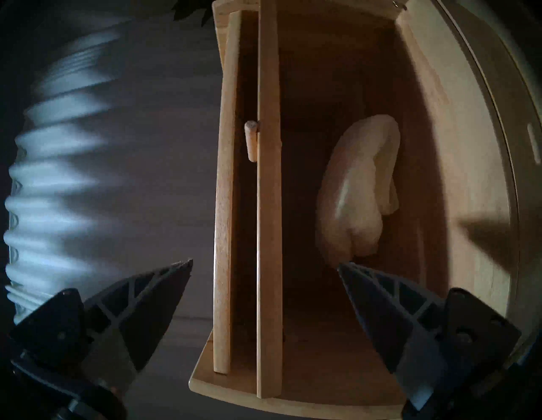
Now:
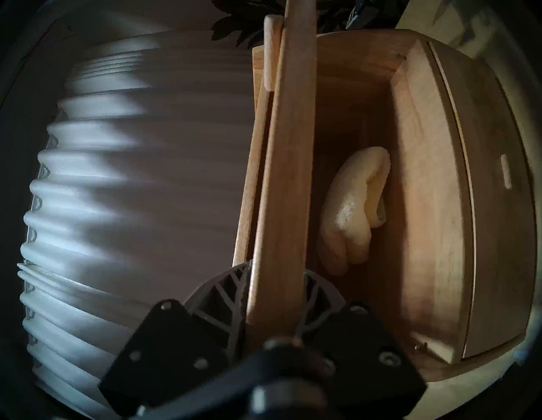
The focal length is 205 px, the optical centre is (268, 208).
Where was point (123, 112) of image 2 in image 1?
[86, 110]
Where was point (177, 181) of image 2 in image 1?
[152, 178]
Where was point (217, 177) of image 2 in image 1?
[194, 169]
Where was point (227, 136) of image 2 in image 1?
[200, 122]
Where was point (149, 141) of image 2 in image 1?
[117, 138]
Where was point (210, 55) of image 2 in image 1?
[174, 38]
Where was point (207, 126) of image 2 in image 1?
[177, 114]
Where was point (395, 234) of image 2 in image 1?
[413, 222]
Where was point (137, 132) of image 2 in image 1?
[102, 130]
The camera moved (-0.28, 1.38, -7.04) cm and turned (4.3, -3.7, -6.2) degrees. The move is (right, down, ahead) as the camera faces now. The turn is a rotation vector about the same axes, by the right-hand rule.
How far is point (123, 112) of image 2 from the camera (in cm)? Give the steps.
Match in image 1: (86, 110)
Lens distortion: too large to triangulate
Estimated depth ≈ 123.1 cm
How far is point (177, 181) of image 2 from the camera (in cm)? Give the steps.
Match in image 1: (152, 178)
Lens distortion: small
Corrected for the turn = (152, 178) rotated by (-4.3, 3.7, 6.2) degrees = (173, 183)
Parallax in x = 173 − 177 = -4 px, too small to triangulate
Estimated depth ≈ 115.6 cm
